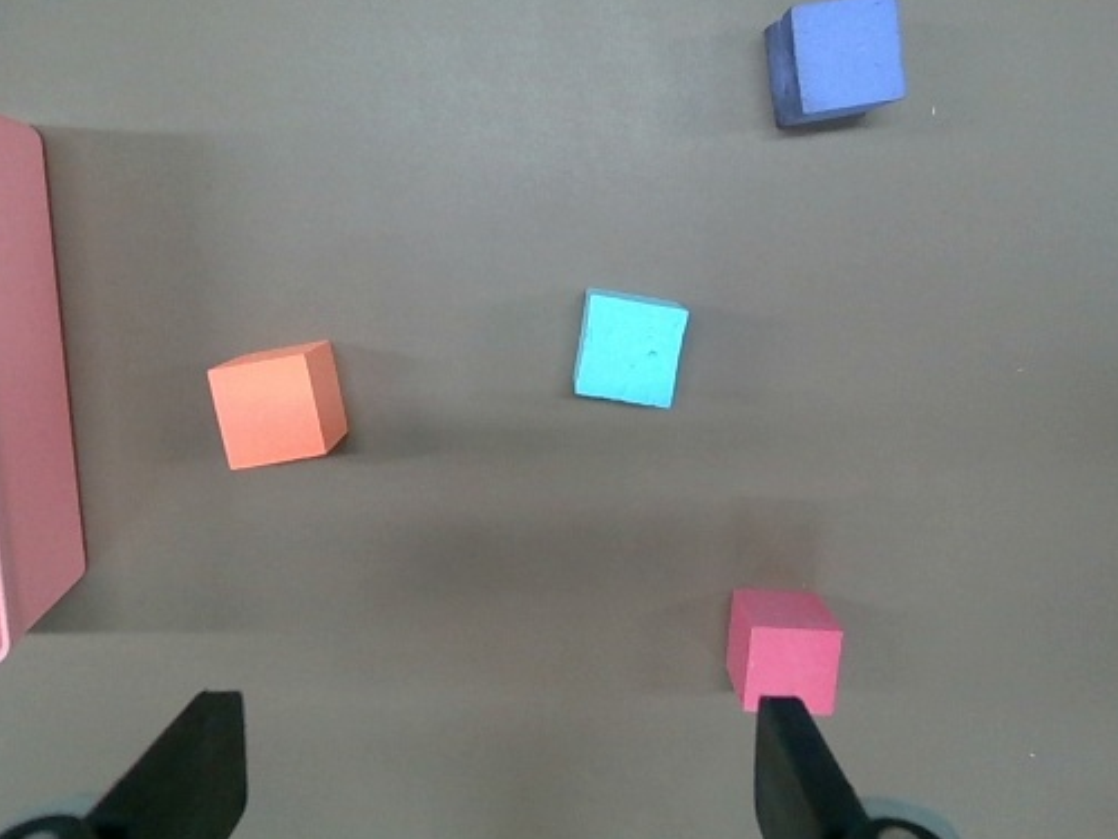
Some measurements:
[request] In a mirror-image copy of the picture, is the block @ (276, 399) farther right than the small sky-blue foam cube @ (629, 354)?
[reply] Yes.
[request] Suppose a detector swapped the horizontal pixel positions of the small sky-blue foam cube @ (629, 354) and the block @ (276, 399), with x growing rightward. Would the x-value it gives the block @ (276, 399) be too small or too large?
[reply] Too large.
